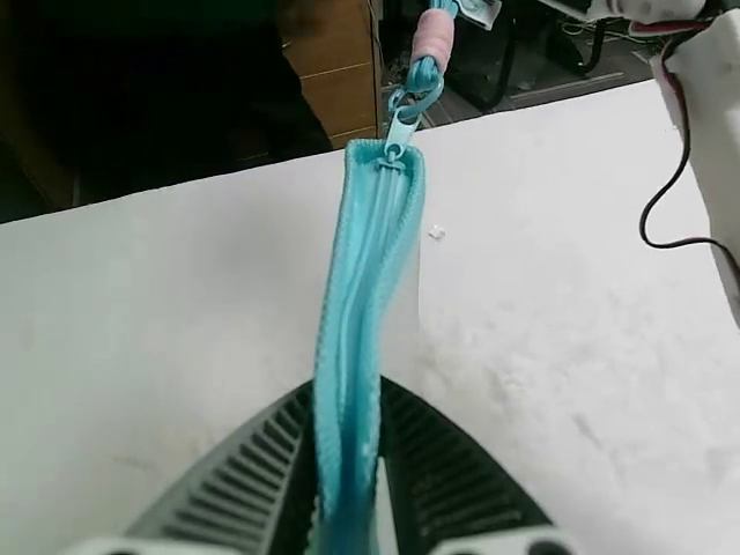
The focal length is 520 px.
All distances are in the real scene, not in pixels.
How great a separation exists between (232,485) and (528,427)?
30.3cm

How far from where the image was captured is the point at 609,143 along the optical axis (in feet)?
1.700

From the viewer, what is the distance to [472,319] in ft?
1.362

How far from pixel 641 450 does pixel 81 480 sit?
38.5 centimetres

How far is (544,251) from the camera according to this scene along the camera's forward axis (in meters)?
0.448

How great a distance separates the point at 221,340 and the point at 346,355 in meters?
0.329

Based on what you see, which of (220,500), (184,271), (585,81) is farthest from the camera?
(585,81)

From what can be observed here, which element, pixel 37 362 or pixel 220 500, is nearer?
pixel 220 500

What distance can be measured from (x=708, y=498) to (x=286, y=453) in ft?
1.055

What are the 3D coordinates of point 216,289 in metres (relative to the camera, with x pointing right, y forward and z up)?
(-0.138, 0.471, -0.007)

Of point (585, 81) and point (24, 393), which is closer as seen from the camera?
point (24, 393)

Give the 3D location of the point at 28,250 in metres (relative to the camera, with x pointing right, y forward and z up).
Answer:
(-0.353, 0.542, 0.033)

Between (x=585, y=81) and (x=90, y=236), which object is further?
(x=585, y=81)

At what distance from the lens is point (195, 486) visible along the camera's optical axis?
9.0cm

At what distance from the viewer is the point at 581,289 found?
41.9cm

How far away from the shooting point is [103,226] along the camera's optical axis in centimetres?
54.8

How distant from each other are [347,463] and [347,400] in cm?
1.4

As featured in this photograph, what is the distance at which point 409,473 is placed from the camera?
0.102m

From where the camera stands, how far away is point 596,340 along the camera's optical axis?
390 millimetres

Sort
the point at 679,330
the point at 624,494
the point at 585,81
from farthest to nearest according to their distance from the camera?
1. the point at 585,81
2. the point at 679,330
3. the point at 624,494

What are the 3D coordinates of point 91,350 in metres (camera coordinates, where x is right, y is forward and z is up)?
(-0.237, 0.447, -0.059)

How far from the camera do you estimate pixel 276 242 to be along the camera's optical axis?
1.635 ft

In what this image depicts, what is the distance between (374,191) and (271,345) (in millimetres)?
292
